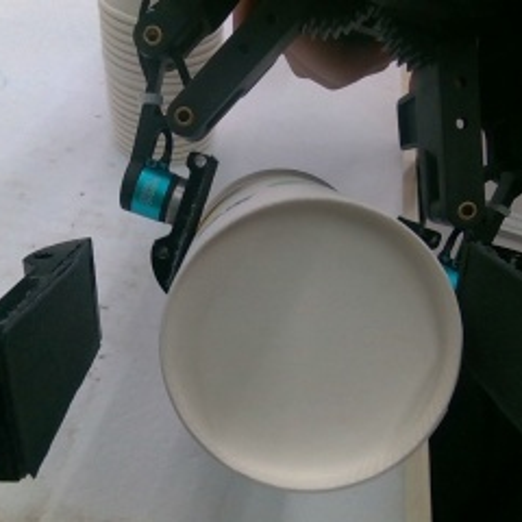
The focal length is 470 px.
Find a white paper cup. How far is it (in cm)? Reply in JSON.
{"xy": [312, 338], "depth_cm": 7.7}
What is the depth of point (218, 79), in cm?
12.5
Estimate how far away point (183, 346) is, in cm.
7.6
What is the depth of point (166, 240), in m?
0.136
